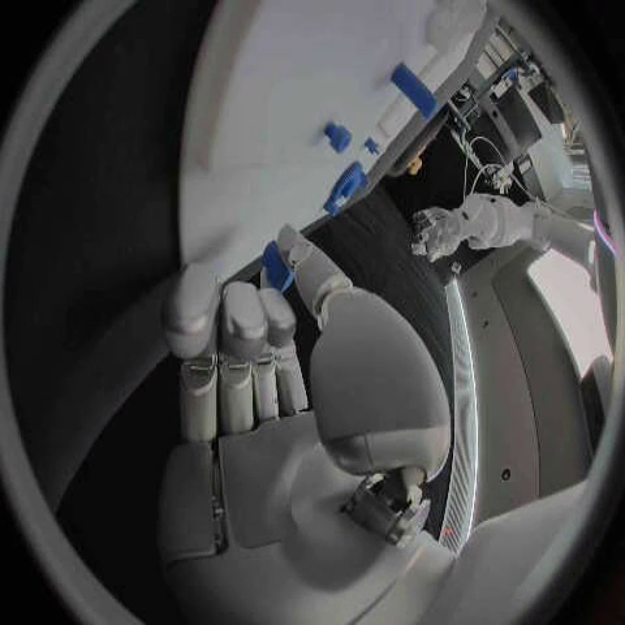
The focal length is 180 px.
Could you estimate how far the point at (402, 219) is from the camera in meters? Reply in plain English.
The photo places the point at (402, 219) at a depth of 2.24 m.
Which sits in front relative to the camera, the point at (336, 142) or the point at (408, 201)? Reply in plain English.
When the point at (336, 142) and the point at (408, 201) are compared by distance to the camera, the closer is the point at (336, 142).
For this image, is the point at (263, 207) less than 0.2 m away from the camera? Reply YES or NO.
YES
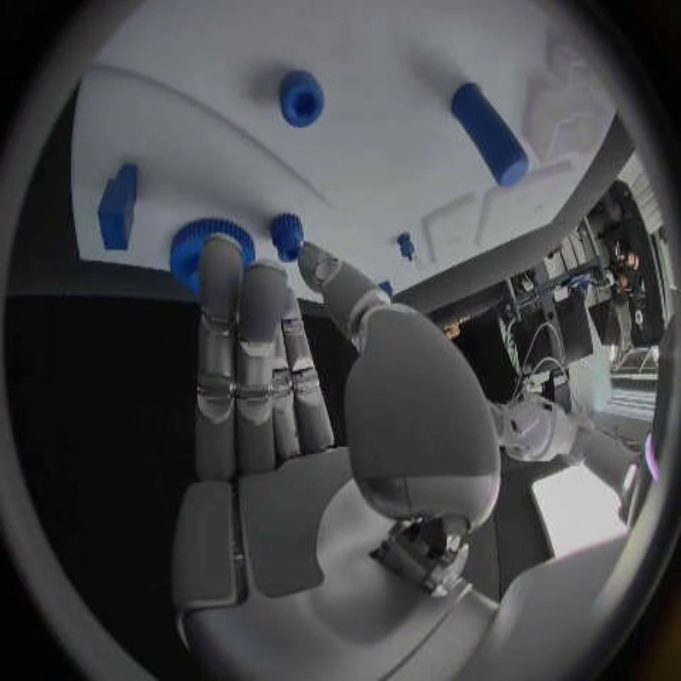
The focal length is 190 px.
Could you estimate how far the point at (325, 352) is from the camera in meters? Reply in plain English.
The photo places the point at (325, 352) at a depth of 1.05 m.
Which sits in front relative to the camera, the point at (324, 210) or the point at (209, 210)? Reply in plain English.
When the point at (324, 210) and the point at (209, 210) are compared by distance to the camera, the closer is the point at (209, 210).
For this image, is the point at (457, 205) less than 0.067 m away from the camera? Reply YES or NO.
NO
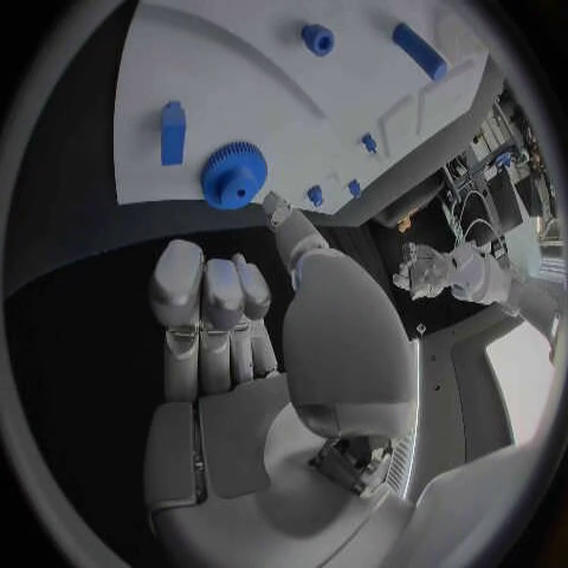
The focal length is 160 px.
Could you estimate how far the point at (380, 202) is from the camera in meters? Reply in plain English.
The photo places the point at (380, 202) at a depth of 0.49 m.
Which sits in front relative to the camera, the point at (355, 115) or the point at (381, 173)? Reply in plain English.
When the point at (355, 115) and the point at (381, 173) are compared by distance to the camera, the closer is the point at (355, 115).
For this image, is the point at (272, 115) less than 0.08 m away from the camera? Reply YES or NO.
NO
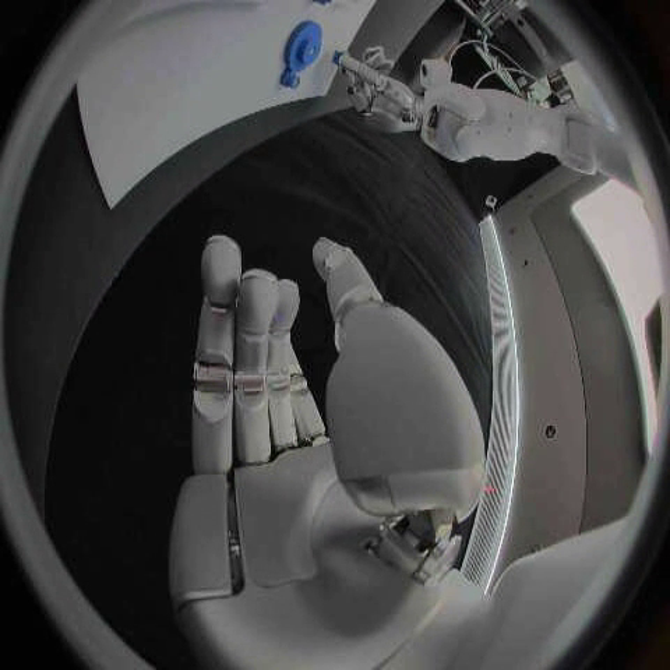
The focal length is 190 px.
Could you estimate how far the point at (385, 242) is from the camera in meters? Reply in plain English.
The photo places the point at (385, 242) at a depth of 1.01 m.
Which sits in front relative to the camera, the point at (466, 247) or the point at (451, 175)? Reply in plain English.
When the point at (466, 247) and the point at (451, 175) are compared by distance to the camera, the closer is the point at (466, 247).
For this image, is the point at (412, 221) less than 0.9 m away from the camera? Reply YES or NO.
NO
